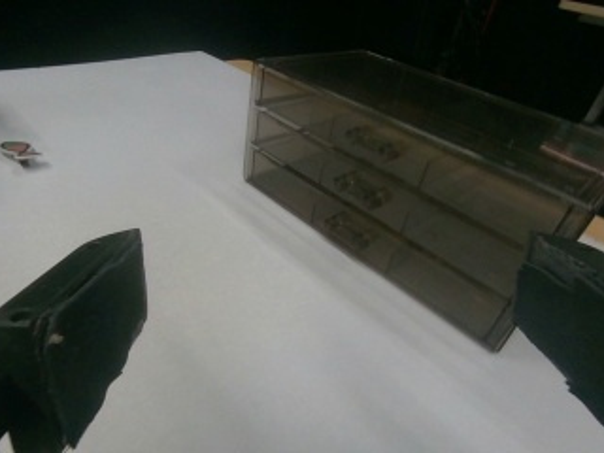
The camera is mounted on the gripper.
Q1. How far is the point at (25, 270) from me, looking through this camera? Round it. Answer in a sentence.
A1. Along the camera's viewing axis, the point at (25, 270) is 9 inches out.

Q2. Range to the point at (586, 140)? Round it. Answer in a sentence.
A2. From where the picture was taken, the point at (586, 140) is about 11 inches away.

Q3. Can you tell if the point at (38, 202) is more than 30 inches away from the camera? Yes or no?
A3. no

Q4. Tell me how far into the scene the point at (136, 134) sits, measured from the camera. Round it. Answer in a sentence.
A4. The point at (136, 134) sits 16 inches from the camera.

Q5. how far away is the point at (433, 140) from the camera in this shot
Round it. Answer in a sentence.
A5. The distance between the lens and the point at (433, 140) is 9 inches.

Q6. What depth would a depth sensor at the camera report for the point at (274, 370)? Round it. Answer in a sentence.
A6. The point at (274, 370) lies at roughly 8 inches from the camera.

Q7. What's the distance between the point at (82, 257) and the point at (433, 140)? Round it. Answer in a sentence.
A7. Measured in 3D, the distance from the point at (82, 257) to the point at (433, 140) is 8 inches.

